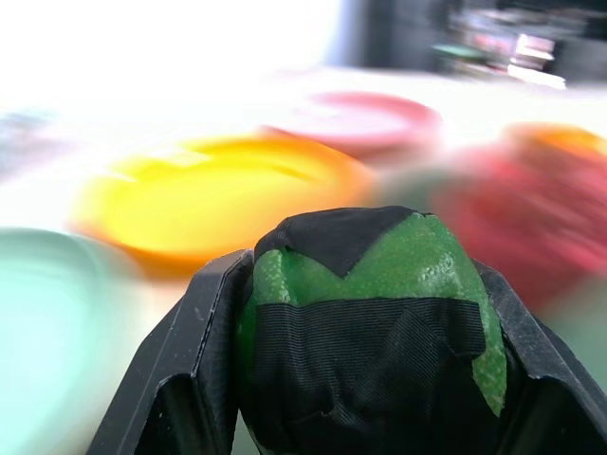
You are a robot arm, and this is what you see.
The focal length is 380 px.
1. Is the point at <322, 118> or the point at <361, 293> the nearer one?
The point at <361, 293>.
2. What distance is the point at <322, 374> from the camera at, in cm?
6.2cm.
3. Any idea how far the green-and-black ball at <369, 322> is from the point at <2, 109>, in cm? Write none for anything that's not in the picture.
60.5cm.
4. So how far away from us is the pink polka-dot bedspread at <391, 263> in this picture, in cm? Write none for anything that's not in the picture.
none
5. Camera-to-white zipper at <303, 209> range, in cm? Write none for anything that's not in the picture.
none
